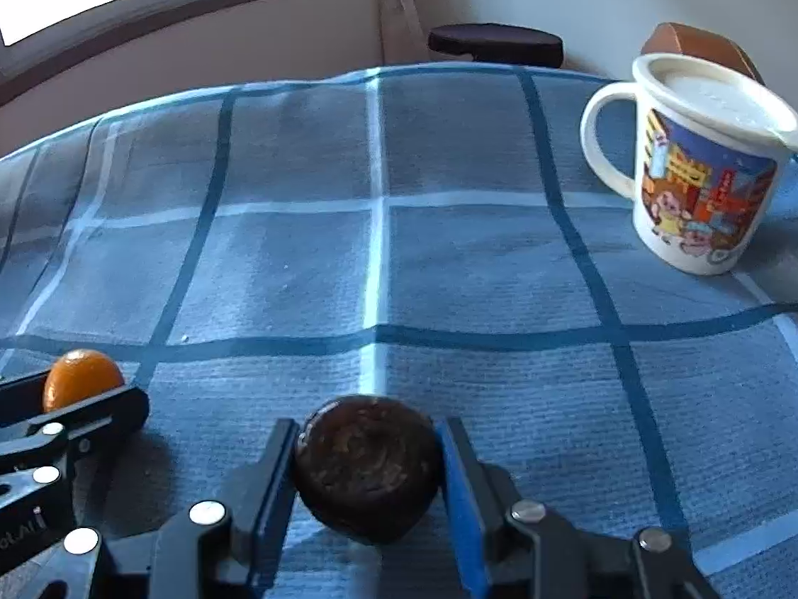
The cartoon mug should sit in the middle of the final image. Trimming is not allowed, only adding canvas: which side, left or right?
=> Right
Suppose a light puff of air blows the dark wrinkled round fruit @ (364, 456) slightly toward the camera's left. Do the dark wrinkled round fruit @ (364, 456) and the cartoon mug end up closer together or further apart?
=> Further apart
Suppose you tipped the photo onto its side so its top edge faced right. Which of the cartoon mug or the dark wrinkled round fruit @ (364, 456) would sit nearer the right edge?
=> The cartoon mug
